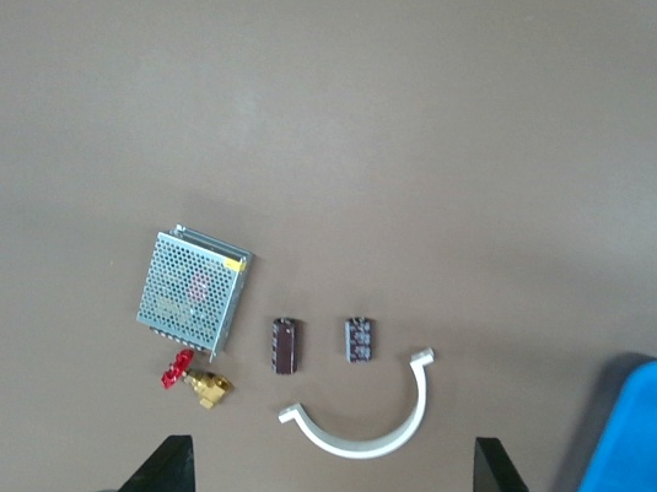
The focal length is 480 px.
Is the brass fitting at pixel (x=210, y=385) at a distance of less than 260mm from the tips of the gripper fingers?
no
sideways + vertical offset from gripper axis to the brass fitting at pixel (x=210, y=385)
175mm to the left, 96mm down
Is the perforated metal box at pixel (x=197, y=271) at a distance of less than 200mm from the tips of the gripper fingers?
no
